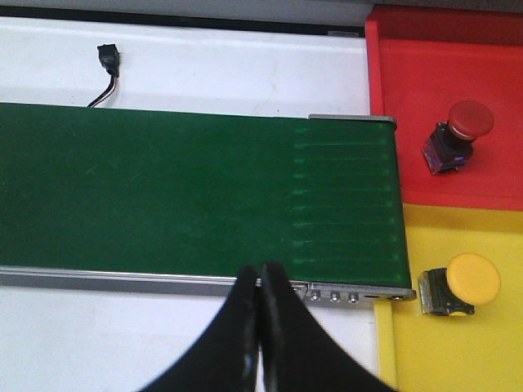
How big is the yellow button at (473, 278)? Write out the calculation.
True size ≈ 3.6 cm
Endpoints: (463, 299), (484, 258)
Size in the image = √((484 - 463)² + (299 - 258)²) = 46 px
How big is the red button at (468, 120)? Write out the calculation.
True size ≈ 3.7 cm
Endpoints: (449, 120), (493, 120)
Size in the image = 493 - 449 = 44 px
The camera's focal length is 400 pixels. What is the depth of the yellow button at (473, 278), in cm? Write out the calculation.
Depth = focal length · true size / size in the image = 400 · 3.6 / 46 = 31.3 cm
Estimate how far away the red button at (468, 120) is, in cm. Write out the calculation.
Depth = focal length · true size / size in the image = 400 · 3.7 / 44 = 33.6 cm
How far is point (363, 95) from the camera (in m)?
0.464
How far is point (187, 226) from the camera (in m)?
0.318
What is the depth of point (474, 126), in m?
0.352
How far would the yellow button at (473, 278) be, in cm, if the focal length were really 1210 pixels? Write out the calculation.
Depth = focal length · true size / size in the image = 1210 · 3.6 / 46 = 94.7 cm
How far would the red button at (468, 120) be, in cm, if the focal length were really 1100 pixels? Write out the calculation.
Depth = focal length · true size / size in the image = 1100 · 3.7 / 44 = 92.5 cm
